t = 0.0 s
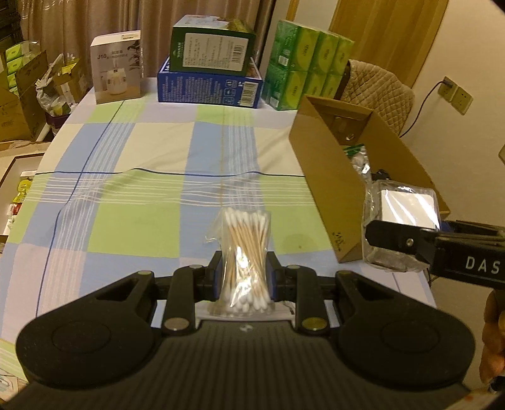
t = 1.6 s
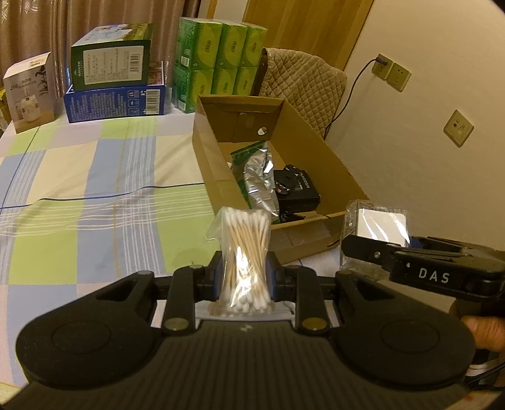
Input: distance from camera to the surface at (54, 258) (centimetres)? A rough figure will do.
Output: 28cm.
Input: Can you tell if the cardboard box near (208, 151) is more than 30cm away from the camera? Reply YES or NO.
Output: YES.
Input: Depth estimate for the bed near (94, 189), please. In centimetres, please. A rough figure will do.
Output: 39cm.
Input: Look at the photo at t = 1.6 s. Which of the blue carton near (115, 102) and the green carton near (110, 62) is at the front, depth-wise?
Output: The green carton.
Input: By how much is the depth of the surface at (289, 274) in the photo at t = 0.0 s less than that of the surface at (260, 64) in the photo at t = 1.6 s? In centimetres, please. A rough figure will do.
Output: 60cm.
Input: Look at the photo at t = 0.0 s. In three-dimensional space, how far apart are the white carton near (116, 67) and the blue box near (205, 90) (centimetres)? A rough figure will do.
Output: 26cm.
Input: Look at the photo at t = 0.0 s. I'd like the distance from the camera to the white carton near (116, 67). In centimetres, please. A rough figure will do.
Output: 48cm.
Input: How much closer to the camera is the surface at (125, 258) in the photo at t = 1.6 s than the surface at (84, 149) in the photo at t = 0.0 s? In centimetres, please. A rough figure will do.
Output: 9cm.
